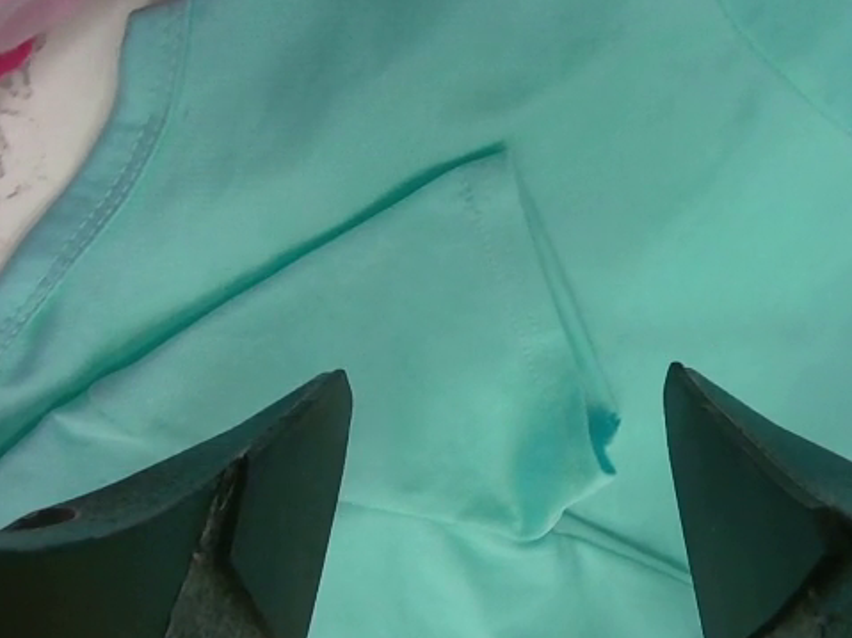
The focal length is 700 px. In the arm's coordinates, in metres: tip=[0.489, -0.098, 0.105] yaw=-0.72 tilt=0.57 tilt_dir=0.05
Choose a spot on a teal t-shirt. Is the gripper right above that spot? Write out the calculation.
Teal t-shirt: at (522, 226)
Spot straight below the gripper: (389, 239)
Error right in the image ~ 0.046 m
Error up in the image ~ -0.004 m
Image right, in the arm's axes = (cos(yaw), sin(yaw)) = (cos(-0.72), sin(-0.72)) = (0.752, -0.659)
Image up, in the arm's axes = (-sin(yaw), cos(yaw)) = (0.659, 0.752)
Move = error right * image right + error up * image up = 0.046 * (0.752, -0.659) + (-0.004) * (0.659, 0.752) = (0.032, -0.033) m
Target = tip + move = (0.489, -0.098) + (0.032, -0.033) = (0.521, -0.131) m
Length of the move = sqrt(0.032**2 + (-0.033)**2) = 0.046 m
Lined up (within 0.02 m)? 0.046 >= 0.02, so no
